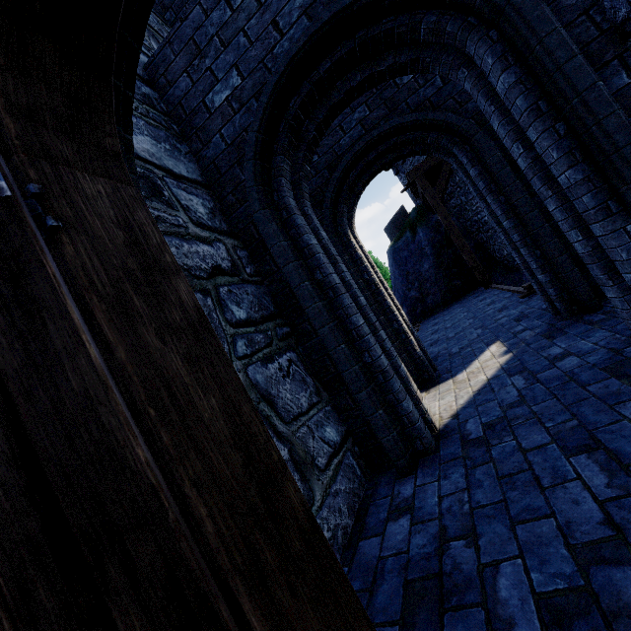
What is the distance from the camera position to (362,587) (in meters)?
1.67

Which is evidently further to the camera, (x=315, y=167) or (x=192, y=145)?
(x=315, y=167)

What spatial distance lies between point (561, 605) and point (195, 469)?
137 centimetres

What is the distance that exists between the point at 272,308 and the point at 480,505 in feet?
6.81

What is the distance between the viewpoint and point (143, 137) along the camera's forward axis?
2580 millimetres

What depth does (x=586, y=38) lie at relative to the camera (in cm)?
201

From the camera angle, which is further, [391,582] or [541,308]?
[541,308]

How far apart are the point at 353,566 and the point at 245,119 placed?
11.7ft

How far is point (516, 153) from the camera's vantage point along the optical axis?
252 cm

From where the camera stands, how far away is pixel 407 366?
14.2 feet

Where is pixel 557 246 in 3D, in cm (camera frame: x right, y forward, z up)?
(275, 358, 78)

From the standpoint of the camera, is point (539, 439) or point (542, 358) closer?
point (539, 439)

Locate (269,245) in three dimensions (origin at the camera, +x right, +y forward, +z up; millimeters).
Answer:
(-386, 2654, 593)

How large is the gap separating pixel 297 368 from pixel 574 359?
2429 mm

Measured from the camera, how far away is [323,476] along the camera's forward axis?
2.25 metres

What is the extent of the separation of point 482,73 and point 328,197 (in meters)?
2.30

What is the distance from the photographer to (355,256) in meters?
4.64

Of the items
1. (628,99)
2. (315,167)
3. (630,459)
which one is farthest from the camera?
(315,167)

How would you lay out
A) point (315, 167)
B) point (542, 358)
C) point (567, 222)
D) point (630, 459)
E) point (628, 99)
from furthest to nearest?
point (315, 167), point (542, 358), point (567, 222), point (628, 99), point (630, 459)

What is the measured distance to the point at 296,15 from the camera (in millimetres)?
2639

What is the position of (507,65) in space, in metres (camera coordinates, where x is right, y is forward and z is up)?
(1.29, 2.12, 1.68)

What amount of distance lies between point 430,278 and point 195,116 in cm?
1135

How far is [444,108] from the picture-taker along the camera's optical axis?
4.07 meters
